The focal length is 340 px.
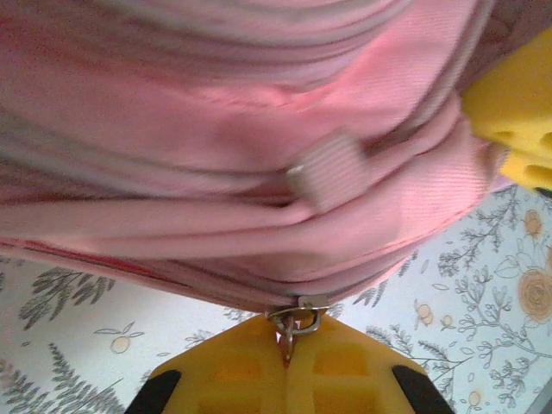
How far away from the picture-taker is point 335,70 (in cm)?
7.7

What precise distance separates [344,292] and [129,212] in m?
0.056

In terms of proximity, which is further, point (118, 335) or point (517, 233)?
point (517, 233)

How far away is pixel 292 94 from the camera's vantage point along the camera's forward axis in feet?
0.251

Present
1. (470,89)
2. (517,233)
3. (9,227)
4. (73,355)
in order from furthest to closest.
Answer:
(517,233), (73,355), (470,89), (9,227)

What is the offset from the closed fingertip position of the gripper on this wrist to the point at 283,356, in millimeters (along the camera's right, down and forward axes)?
(-1, -3, -23)

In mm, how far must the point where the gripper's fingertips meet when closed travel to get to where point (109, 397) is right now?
124

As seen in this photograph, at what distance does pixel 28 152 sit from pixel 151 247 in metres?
0.033

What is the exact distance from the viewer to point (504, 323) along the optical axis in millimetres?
243

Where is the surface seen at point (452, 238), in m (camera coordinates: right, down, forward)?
(0.125, 0.022, 0.240)

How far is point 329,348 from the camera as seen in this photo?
0.234 ft

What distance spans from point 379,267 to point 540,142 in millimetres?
60

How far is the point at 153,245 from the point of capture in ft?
0.235

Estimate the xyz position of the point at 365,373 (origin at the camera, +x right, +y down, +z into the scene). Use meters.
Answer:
(0.017, 0.033, 0.066)

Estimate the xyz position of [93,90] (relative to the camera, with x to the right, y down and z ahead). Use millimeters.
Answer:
(-40, -26, 72)

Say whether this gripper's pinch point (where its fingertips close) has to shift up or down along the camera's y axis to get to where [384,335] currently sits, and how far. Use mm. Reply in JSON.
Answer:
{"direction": "down", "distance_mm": 47}

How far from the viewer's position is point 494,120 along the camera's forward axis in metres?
0.095

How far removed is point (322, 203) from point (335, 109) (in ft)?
0.077

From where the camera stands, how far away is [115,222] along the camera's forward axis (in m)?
0.070

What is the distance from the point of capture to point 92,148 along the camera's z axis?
0.072 metres

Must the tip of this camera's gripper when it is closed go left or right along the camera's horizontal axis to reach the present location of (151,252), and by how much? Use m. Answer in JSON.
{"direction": "left", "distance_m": 0.029}

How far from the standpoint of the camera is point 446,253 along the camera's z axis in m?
0.237

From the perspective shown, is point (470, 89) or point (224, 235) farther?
point (470, 89)

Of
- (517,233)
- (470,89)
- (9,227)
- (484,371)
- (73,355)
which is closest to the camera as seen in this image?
(9,227)

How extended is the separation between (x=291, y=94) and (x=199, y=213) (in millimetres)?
34
